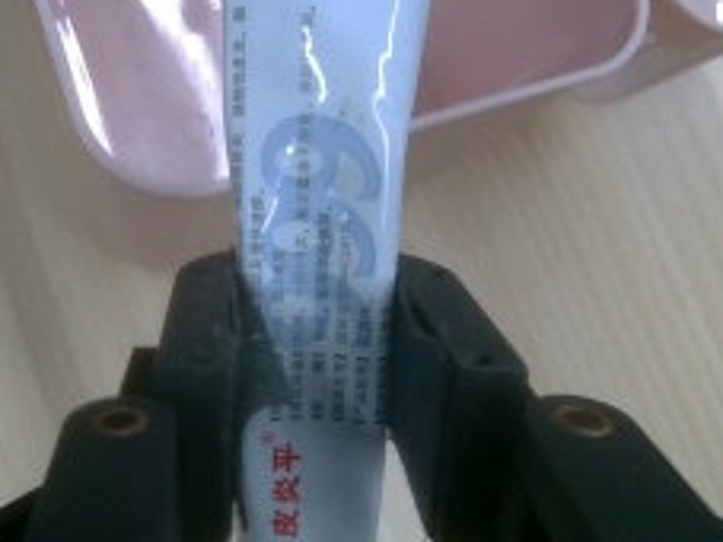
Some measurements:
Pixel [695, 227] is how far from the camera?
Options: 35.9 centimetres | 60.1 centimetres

35.9 centimetres

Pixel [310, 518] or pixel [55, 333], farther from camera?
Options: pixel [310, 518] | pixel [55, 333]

pixel [55, 333]

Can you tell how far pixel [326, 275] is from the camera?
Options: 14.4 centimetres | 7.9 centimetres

7.9 centimetres

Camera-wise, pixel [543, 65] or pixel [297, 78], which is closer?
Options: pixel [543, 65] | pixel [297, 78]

pixel [297, 78]

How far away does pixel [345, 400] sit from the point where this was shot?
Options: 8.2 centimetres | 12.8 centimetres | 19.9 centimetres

8.2 centimetres

